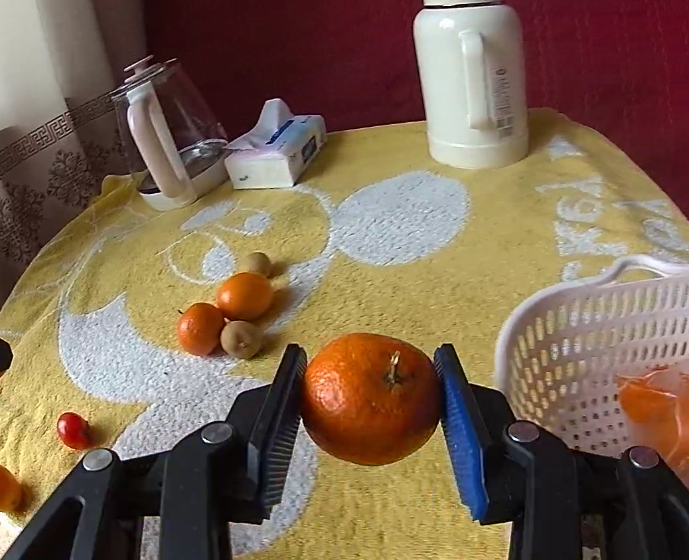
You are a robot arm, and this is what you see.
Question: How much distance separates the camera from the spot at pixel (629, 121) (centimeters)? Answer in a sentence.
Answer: The spot at pixel (629, 121) appears at a camera distance of 72.2 cm.

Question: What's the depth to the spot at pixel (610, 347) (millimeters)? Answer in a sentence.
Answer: In camera coordinates, the spot at pixel (610, 347) has a depth of 177 mm.

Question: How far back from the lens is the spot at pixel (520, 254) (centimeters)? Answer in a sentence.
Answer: The spot at pixel (520, 254) is at a depth of 30.0 cm.

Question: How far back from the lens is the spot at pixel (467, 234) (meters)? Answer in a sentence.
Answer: From the viewpoint of this photo, the spot at pixel (467, 234) is 0.335 m away.

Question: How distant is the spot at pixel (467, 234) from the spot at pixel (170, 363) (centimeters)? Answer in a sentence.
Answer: The 3D distance between the spot at pixel (170, 363) and the spot at pixel (467, 234) comes to 26.5 cm.

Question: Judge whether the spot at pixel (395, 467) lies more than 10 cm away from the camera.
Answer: Yes

